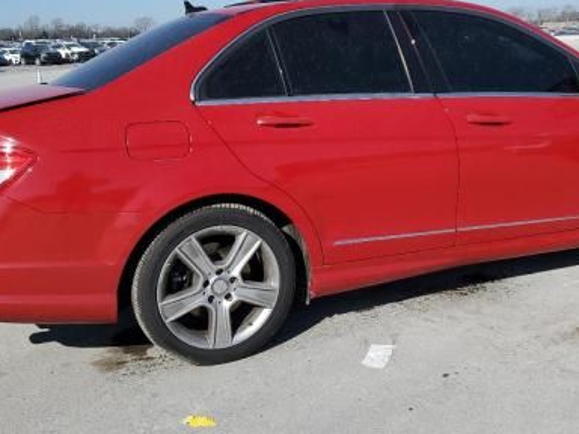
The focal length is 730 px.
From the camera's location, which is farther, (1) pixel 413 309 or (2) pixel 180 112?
(1) pixel 413 309

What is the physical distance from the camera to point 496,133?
147 inches

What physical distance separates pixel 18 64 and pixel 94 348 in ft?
181

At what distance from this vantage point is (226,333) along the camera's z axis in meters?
3.49

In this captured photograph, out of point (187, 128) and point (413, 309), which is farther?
point (413, 309)

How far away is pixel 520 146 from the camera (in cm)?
379

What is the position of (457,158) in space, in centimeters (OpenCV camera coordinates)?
(85, -29, 365)

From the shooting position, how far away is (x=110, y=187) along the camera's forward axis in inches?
124

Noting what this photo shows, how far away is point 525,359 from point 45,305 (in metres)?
2.14

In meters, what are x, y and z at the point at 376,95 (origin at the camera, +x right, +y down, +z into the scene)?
(0.43, -0.60, 3.59)

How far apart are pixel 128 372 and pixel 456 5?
2518 mm

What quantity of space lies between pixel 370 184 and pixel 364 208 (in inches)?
4.8

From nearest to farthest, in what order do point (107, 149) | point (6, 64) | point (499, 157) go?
1. point (107, 149)
2. point (499, 157)
3. point (6, 64)

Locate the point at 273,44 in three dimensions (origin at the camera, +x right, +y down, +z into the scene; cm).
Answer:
(-8, -83, 351)

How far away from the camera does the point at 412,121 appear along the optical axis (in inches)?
141

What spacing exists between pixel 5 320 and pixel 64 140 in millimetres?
823

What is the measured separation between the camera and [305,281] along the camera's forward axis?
3775 mm

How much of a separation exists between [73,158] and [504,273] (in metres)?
2.68

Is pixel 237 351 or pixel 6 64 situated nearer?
pixel 237 351

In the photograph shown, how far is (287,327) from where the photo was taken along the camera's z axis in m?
3.91

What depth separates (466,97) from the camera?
3.74 m

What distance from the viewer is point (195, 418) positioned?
307 cm

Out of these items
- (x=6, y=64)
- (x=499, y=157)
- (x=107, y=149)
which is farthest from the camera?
(x=6, y=64)
